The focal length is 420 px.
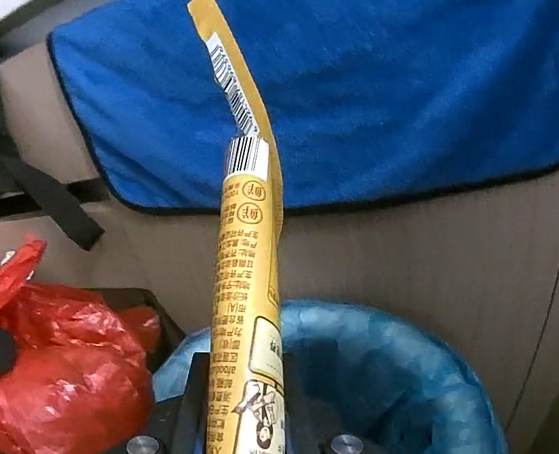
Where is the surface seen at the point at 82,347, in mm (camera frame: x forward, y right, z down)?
(142, -75, 46)

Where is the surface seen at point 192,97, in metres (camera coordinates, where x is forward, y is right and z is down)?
(0.259, -0.055, -0.085)

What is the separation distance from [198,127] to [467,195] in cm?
18.6

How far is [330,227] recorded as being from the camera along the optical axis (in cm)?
30.1

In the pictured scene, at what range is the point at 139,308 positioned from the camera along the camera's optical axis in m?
0.36

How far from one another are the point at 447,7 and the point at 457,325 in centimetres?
24.6

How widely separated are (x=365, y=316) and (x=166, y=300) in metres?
0.19

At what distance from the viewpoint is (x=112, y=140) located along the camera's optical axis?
28.2 cm

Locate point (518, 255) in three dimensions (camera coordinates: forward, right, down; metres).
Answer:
(0.276, 0.180, 0.018)

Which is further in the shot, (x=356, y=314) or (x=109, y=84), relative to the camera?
(x=356, y=314)

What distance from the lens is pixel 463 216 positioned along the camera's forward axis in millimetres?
272

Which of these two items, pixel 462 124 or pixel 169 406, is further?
pixel 462 124

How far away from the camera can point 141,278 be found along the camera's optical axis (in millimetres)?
378

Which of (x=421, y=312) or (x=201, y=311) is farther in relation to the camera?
(x=201, y=311)

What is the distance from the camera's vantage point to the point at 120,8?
0.24 metres

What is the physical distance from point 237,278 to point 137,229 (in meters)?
0.28

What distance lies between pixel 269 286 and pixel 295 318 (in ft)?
0.74

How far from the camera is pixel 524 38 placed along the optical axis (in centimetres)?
19.2

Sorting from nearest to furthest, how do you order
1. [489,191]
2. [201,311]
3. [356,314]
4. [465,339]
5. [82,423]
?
[82,423], [489,191], [356,314], [465,339], [201,311]

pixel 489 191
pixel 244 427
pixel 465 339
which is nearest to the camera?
pixel 244 427

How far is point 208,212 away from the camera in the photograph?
1.003 ft

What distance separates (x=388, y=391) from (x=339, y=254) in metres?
0.11

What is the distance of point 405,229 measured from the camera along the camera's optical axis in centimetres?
28.9
